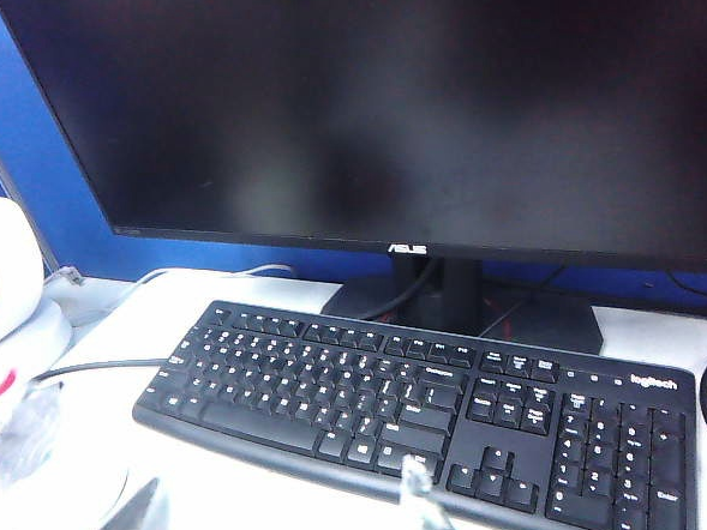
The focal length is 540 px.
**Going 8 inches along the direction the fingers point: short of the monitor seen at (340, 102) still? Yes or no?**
yes

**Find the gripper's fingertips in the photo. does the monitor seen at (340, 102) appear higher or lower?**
higher

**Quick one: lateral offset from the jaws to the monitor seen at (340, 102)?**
right by 0.2 inches

